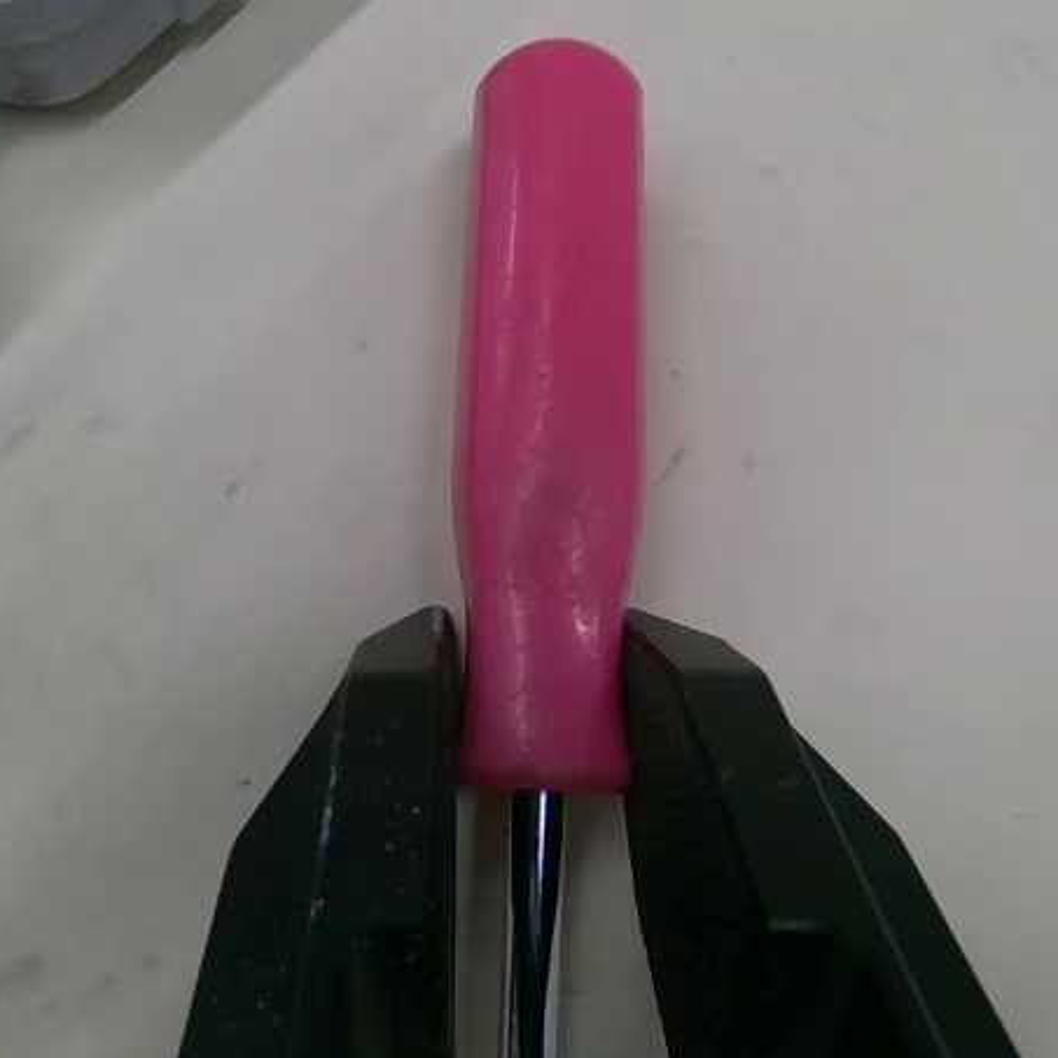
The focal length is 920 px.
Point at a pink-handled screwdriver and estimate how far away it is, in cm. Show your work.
Pixel: (547, 372)
Endpoints: (462, 577), (626, 583)
Span in pixels = √((626 - 462)² + (583 - 577)²) = 164 px
Actual span ≈ 1.7 cm
Depth = focal length × actual span / span in pixels = 920 × 1.7 / 164 = 9.5 cm
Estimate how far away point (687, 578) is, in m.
0.105
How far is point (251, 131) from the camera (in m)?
0.121
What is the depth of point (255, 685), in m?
0.101
